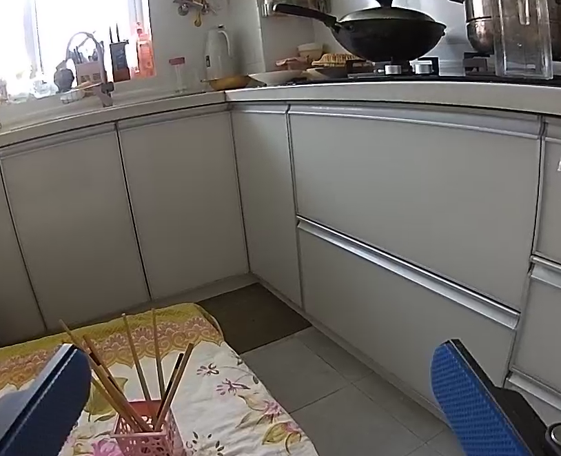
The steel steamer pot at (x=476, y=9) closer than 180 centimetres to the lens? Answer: Yes
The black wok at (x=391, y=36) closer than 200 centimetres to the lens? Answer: Yes
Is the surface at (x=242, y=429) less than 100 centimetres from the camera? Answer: Yes
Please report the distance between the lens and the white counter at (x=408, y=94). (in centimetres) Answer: ~72.3 centimetres
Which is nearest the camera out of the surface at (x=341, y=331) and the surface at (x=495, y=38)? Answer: The surface at (x=495, y=38)
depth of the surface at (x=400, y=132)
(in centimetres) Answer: ~79.6 centimetres
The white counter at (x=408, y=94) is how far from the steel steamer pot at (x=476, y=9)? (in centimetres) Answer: ~30.2 centimetres
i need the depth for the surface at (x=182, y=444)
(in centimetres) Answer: ~57.7 centimetres
